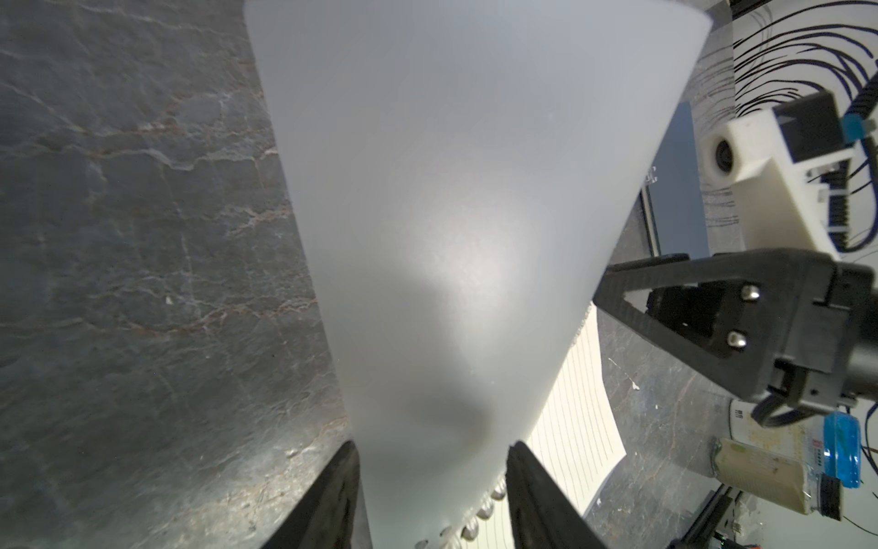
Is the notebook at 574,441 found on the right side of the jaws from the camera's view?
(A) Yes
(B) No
(A)

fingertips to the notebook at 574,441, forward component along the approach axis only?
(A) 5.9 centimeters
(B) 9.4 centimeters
(B)

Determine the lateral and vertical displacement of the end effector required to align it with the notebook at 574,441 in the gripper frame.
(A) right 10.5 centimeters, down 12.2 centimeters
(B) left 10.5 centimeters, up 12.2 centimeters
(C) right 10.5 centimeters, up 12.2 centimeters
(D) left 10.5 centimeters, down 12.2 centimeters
(A)

